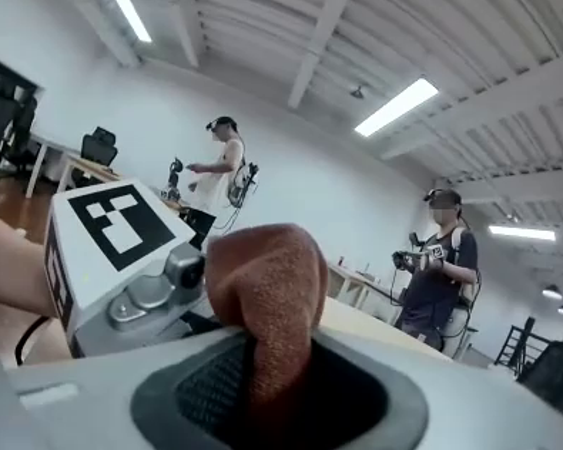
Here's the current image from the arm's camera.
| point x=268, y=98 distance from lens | 3.25 m |
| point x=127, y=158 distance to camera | 3.03 m |
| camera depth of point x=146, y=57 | 2.85 m |
